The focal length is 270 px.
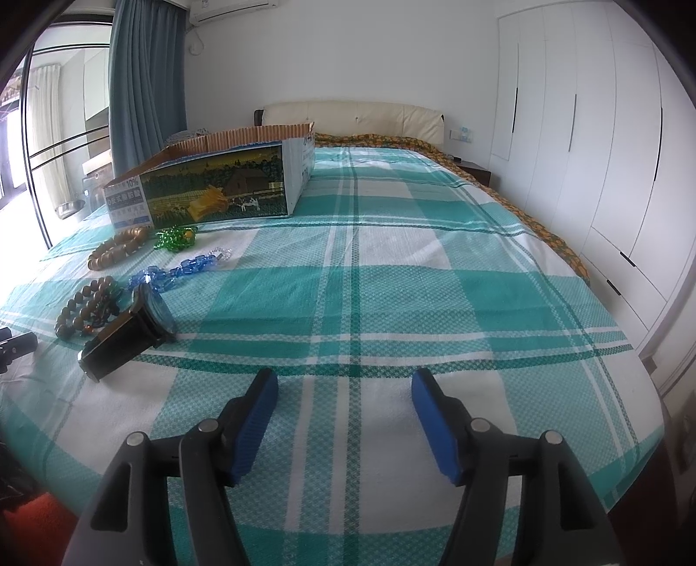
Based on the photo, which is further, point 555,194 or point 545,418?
point 555,194

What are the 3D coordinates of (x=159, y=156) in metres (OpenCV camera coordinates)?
(-0.334, -0.263, 0.348)

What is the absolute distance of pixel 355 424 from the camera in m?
0.107

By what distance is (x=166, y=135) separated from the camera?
5.779 ft

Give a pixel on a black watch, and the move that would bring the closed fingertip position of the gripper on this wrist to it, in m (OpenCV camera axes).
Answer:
(126, 335), offset (-0.116, -0.018, -0.023)

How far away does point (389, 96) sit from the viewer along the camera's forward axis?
1.922 m

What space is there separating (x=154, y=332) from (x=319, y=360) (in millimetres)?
92

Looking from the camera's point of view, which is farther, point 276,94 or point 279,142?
point 276,94

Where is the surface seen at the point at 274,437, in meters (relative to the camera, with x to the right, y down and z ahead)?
(-0.029, 0.058, 0.101)

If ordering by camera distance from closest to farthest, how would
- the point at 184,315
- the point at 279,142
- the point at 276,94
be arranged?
the point at 184,315, the point at 279,142, the point at 276,94

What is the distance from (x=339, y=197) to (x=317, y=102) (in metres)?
2.252

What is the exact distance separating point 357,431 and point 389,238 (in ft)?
0.586

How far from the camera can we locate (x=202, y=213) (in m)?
0.267

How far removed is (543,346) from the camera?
135mm

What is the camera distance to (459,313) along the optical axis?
6.30 inches

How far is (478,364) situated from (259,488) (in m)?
0.122

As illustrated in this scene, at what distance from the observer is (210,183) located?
0.244 meters

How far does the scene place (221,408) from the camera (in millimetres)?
110
